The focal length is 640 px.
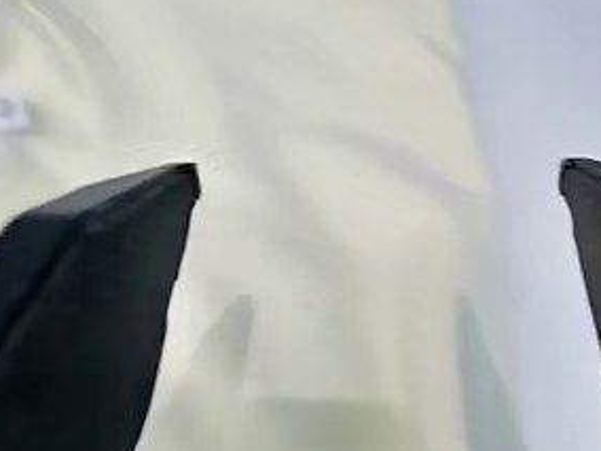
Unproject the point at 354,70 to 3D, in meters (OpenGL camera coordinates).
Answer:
(0.022, 0.066, -0.268)

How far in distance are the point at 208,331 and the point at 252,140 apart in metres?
0.077

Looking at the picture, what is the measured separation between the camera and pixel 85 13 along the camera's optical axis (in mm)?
264

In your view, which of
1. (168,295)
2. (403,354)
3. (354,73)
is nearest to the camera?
(168,295)

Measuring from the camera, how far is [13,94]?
0.232 metres

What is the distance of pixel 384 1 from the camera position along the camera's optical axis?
30.6 cm

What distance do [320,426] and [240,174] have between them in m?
0.090

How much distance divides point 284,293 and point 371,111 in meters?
0.093

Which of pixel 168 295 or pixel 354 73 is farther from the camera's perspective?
pixel 354 73

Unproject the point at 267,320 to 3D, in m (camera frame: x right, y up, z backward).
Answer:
(-0.008, -0.026, -0.187)

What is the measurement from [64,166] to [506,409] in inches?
5.99

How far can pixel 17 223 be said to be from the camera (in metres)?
0.079

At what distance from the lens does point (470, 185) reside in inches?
9.18

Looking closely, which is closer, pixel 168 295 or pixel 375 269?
pixel 168 295

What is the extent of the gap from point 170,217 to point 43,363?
35mm

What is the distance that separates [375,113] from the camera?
0.253 metres

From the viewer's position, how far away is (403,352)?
0.185 m

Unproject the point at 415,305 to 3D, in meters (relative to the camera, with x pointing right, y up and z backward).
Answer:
(0.035, -0.025, -0.195)

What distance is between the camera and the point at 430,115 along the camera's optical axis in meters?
0.257

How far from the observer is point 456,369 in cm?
18.3

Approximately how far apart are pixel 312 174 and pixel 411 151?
4.2cm

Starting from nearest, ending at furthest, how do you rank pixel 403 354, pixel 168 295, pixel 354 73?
pixel 168 295 → pixel 403 354 → pixel 354 73
